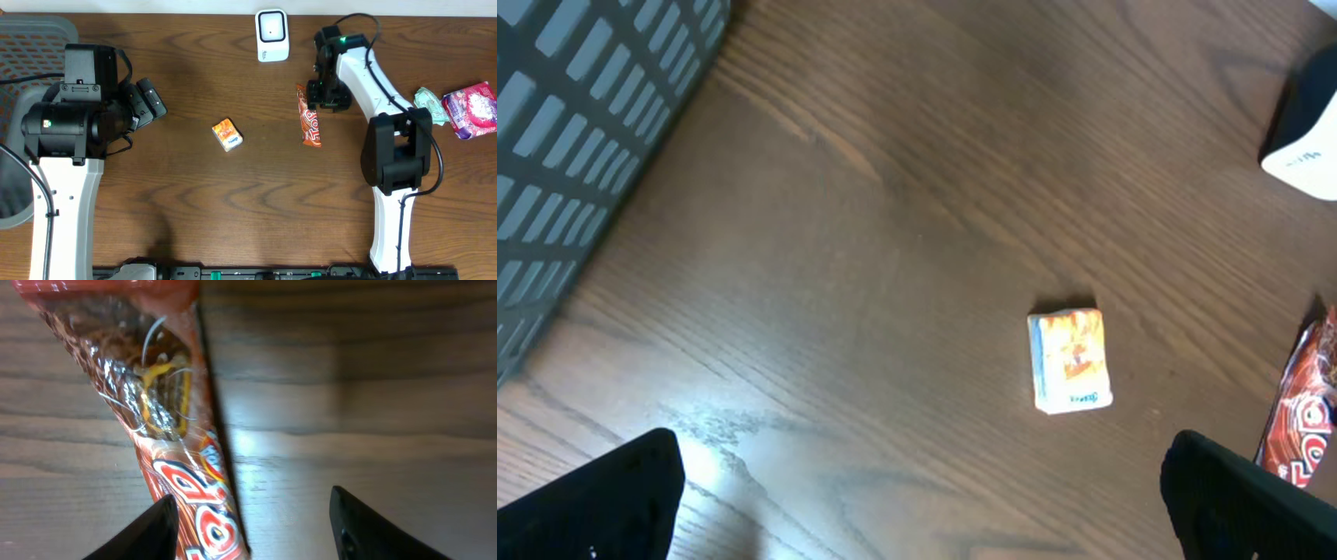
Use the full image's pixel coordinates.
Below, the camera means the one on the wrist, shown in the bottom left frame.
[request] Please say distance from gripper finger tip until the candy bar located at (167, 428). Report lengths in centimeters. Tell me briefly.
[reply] Something like 4.5 centimeters.
